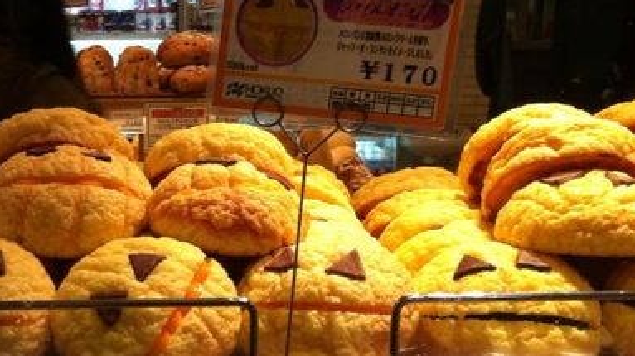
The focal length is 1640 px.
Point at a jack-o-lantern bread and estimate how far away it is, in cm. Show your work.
Location: (504, 315)
Endpoints: (415, 290), (601, 320)
Size in the image = sqrt((601 - 415)**2 + (320 - 290)**2) = 188 px
Actual size ~ 11.1 cm
Depth = focal length * actual size / size in the image = 1640 * 11.1 / 188 = 96.8 cm
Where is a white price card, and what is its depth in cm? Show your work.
Location: (342, 30)
Endpoints: (222, 24), (455, 40)
Size in the image = sqrt((455 - 222)**2 + (40 - 24)**2) = 234 px
Actual size ~ 13.3 cm
Depth = focal length * actual size / size in the image = 1640 * 13.3 / 234 = 93.2 cm
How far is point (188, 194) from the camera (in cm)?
100.7
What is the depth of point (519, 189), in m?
1.021
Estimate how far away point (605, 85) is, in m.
1.253
